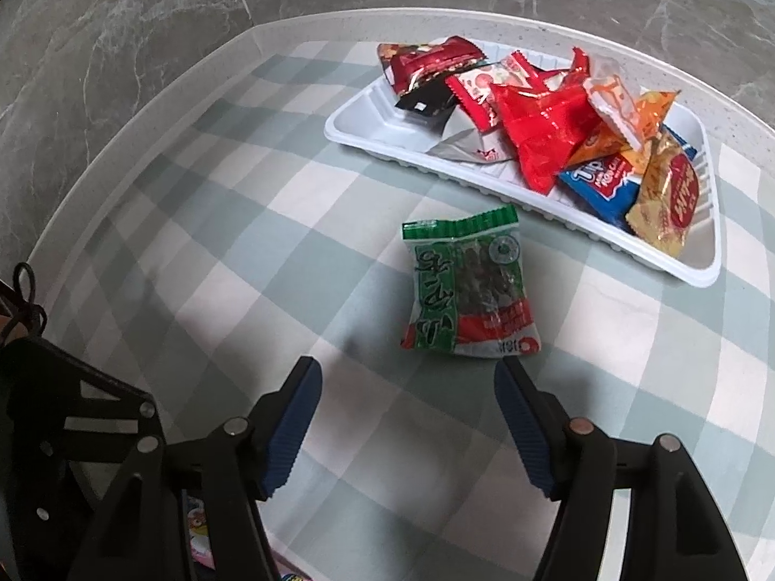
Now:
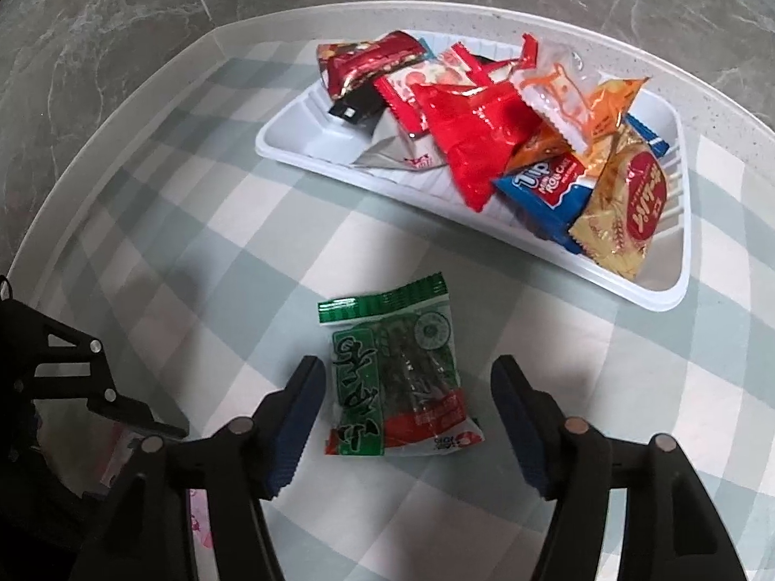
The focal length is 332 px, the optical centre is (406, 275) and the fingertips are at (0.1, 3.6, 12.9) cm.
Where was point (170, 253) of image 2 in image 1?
[226, 234]
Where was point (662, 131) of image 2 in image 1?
[689, 139]
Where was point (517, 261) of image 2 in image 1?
[578, 245]
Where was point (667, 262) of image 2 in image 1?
[702, 248]
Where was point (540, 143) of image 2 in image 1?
[599, 142]
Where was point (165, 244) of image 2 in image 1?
[219, 226]
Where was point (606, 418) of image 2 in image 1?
[655, 381]
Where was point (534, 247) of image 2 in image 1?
[594, 228]
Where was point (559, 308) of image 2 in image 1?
[613, 286]
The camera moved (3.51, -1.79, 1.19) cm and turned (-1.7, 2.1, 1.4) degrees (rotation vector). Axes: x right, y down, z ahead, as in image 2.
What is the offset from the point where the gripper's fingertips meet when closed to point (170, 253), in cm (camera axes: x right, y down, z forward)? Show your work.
In image 1: (226, 234)
Lens distortion: too large to triangulate
Depth ≈ 21.1 cm
Right of the camera ≈ -18.5 cm
Down from the camera ≈ -1.7 cm
From the fingertips = (right, down, depth) − fingertips = (-18.5, -1.7, 21.1) − (0.1, 3.6, 12.9) = (-18.6, -5.3, 8.2) cm
Would closing now pinch that exact spot? no
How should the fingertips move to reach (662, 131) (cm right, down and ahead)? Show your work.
In image 1: (689, 139)
Lens distortion: too large to triangulate
Depth ≈ 17.5 cm
Right of the camera ≈ 19.2 cm
Down from the camera ≈ -10.8 cm
From the fingertips = (right, down, depth) − fingertips = (19.2, -10.8, 17.5) − (0.1, 3.6, 12.9) = (19.1, -14.4, 4.6) cm
Would closing now pinch that exact spot? no
